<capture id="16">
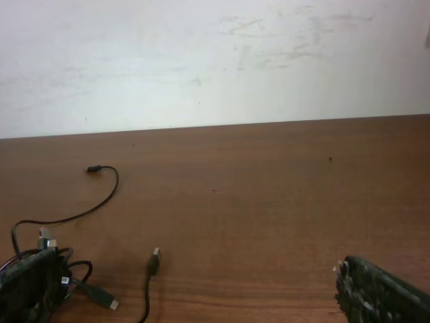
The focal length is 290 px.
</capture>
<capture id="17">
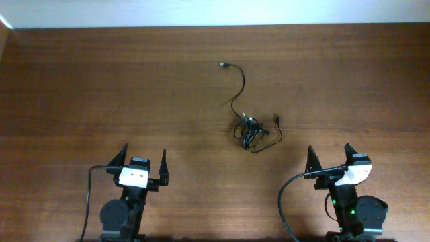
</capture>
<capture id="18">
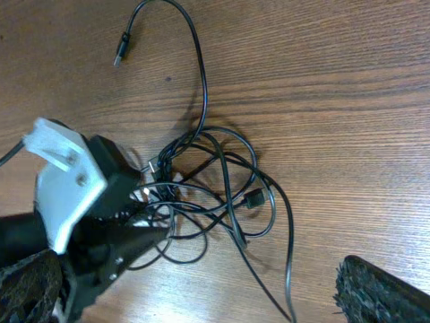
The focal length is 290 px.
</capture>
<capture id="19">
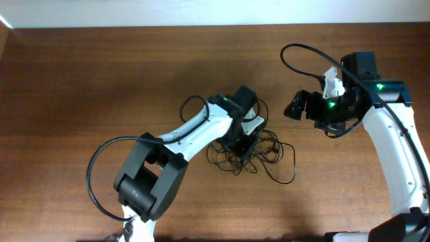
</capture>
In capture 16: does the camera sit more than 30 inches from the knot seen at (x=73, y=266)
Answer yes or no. No.
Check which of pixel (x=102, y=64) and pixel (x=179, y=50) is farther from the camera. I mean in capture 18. Pixel (x=102, y=64).
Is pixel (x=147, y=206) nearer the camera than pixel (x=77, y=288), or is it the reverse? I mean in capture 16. Pixel (x=77, y=288).
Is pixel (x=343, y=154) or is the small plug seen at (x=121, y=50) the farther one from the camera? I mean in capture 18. The small plug seen at (x=121, y=50).
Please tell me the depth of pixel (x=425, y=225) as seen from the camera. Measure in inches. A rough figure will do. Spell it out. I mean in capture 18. Nine inches.
